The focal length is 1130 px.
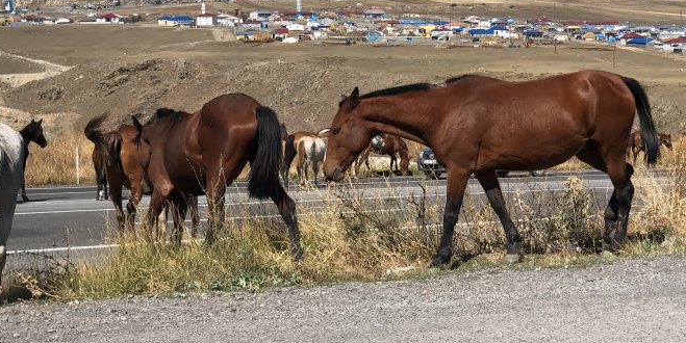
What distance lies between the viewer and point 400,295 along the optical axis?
30.0ft

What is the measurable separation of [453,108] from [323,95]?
5188cm

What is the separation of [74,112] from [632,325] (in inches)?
2292

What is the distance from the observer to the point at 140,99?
6683 cm

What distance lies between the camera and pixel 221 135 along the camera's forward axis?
11.8m

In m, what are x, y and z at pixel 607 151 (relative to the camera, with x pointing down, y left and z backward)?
(-0.20, -2.58, -10.95)

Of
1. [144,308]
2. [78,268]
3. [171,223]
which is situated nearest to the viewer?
[144,308]

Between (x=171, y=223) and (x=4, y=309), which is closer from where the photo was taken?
(x=4, y=309)

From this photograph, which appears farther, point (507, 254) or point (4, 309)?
point (507, 254)

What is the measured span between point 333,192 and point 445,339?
177 inches

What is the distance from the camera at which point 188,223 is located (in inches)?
647

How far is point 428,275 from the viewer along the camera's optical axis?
1020cm

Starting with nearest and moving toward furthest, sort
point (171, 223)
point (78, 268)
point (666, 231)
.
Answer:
point (78, 268) → point (666, 231) → point (171, 223)

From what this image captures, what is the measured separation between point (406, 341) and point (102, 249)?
5.65 m

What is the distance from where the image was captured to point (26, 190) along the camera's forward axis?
2418 cm

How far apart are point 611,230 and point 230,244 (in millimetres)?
3834

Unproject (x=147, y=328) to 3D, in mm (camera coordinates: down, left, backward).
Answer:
(1142, 1417, -8250)

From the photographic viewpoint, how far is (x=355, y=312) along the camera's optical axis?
861 centimetres

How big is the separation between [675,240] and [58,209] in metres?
11.0

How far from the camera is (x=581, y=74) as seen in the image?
11.0 meters

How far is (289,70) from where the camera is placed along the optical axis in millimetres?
69281

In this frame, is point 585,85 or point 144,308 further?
point 585,85

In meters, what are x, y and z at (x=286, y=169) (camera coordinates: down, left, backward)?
(-0.02, 0.68, -13.62)
